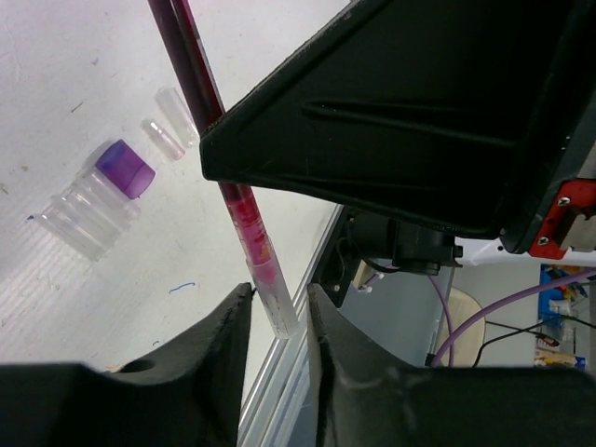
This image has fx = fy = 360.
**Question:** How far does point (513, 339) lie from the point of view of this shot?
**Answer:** 90.8 inches

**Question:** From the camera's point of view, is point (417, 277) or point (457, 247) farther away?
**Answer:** point (417, 277)

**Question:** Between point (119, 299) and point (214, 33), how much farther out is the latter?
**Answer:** 2.3 inches

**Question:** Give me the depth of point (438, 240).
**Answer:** 15.9 inches

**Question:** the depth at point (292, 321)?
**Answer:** 5.8 inches

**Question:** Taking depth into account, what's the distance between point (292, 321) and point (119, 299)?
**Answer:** 6.1 inches

